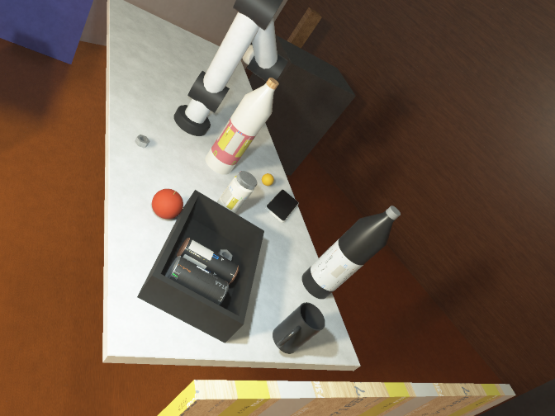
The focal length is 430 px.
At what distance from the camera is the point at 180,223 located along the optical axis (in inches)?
36.35

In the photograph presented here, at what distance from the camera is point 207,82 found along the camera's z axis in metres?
1.239

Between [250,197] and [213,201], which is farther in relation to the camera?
[250,197]

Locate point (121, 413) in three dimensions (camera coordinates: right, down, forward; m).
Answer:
(-0.565, 0.744, 1.542)

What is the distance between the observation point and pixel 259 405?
49.3 cm

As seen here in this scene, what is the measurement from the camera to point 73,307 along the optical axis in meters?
1.703

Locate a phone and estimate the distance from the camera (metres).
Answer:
(282, 205), 1.336 metres

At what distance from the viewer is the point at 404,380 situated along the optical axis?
8.480ft

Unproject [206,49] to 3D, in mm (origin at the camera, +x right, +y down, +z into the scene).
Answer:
(-309, -694, 1872)

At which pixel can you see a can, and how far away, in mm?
(197, 280), 858 mm

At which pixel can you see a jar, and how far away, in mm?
(238, 191), 1081 mm

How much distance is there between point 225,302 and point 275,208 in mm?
431

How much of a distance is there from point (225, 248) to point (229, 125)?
36.2 centimetres

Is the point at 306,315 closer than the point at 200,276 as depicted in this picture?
No

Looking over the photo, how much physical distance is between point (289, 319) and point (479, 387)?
36.9 centimetres

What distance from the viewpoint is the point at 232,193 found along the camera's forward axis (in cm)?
108.9

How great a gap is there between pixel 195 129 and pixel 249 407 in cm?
97.6

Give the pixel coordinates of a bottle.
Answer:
(242, 128)

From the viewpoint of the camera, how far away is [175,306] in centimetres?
82.7

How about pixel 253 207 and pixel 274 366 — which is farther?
pixel 253 207

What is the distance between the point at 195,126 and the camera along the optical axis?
1.312m
